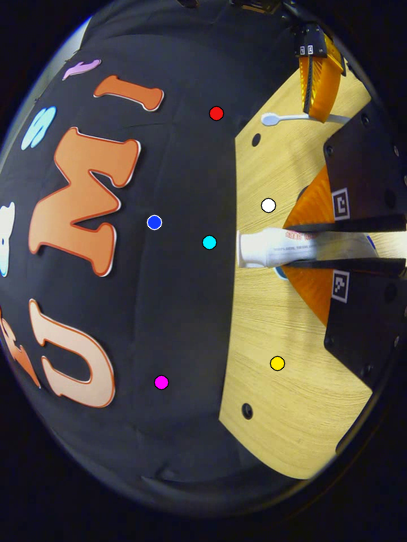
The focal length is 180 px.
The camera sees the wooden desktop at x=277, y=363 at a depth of thirty-six centimetres.
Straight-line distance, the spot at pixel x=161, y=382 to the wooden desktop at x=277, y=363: thirty-five centimetres.
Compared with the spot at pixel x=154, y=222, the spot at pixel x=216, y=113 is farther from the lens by twelve centimetres.
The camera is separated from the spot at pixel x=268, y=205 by forty-five centimetres.
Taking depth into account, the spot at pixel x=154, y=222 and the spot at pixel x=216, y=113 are sixty-one centimetres apart.
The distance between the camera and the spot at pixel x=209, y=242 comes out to fifty-three centimetres.
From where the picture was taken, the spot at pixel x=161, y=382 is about forty-three centimetres away.
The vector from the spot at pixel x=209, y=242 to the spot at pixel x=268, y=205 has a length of twenty-two centimetres.
